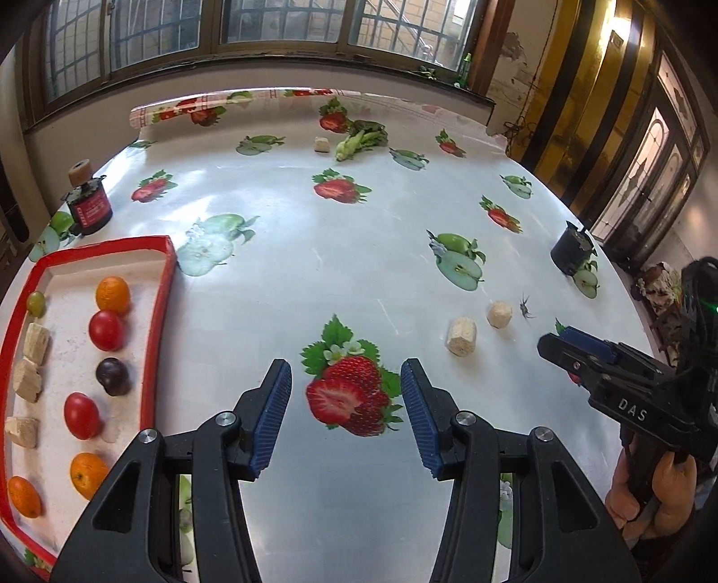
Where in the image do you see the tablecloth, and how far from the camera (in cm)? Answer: (314,251), 26.5 cm
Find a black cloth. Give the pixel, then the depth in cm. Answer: There isn't a black cloth in this view.
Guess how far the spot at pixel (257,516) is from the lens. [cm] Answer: 12.2 cm.
